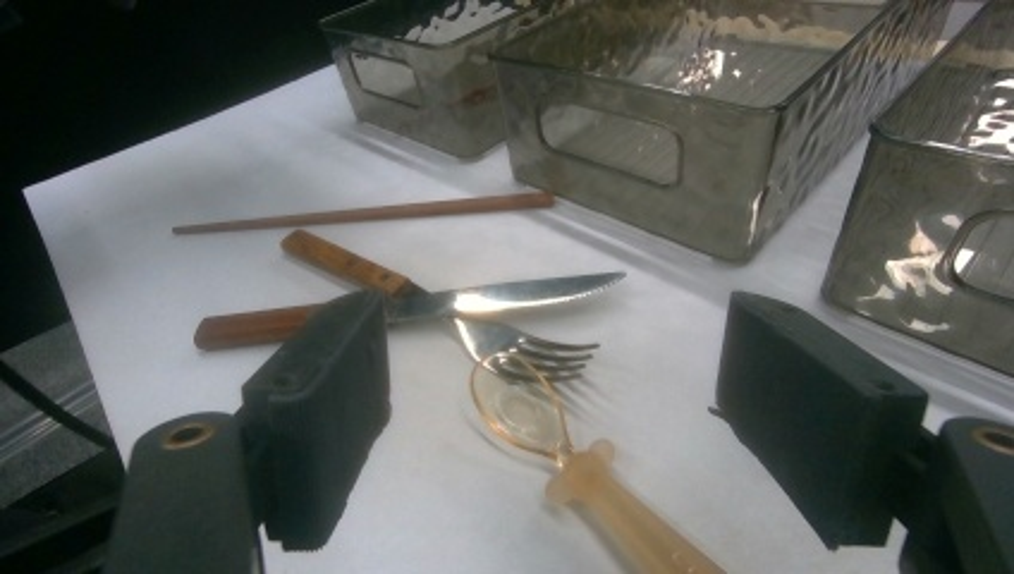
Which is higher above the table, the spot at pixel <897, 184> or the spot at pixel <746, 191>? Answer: the spot at pixel <897, 184>
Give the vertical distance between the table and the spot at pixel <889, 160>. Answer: ~7.0cm
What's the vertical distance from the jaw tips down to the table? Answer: ~8.8cm
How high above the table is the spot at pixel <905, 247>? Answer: ~4.0cm
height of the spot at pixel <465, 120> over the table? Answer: ~2.9cm
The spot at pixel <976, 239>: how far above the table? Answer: ~5.0cm
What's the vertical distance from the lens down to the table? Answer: ~17.0cm
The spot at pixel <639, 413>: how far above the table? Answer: ~0.0cm
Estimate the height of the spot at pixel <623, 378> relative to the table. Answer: ~0.0cm
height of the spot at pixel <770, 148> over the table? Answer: ~6.0cm
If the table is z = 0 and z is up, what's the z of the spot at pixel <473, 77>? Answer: ~5.4cm
